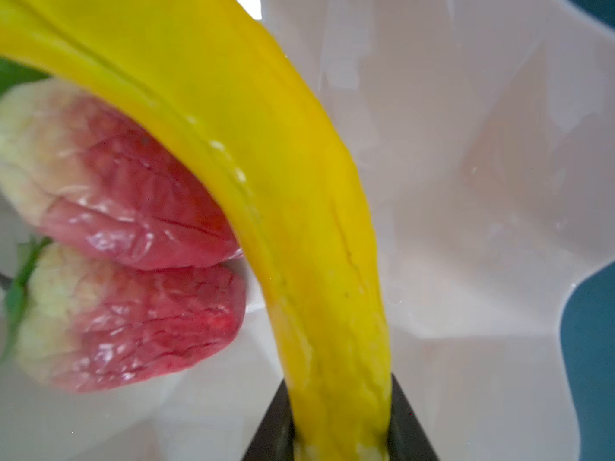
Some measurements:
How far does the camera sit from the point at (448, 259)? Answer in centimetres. 10.3
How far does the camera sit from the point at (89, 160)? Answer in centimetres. 7.5
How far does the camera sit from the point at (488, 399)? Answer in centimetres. 9.9
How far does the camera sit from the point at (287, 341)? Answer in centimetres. 6.9
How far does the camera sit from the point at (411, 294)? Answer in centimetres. 11.3
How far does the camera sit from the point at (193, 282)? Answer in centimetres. 11.1
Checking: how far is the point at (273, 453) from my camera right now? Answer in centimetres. 6.2
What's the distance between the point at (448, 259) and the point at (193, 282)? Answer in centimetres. 9.4
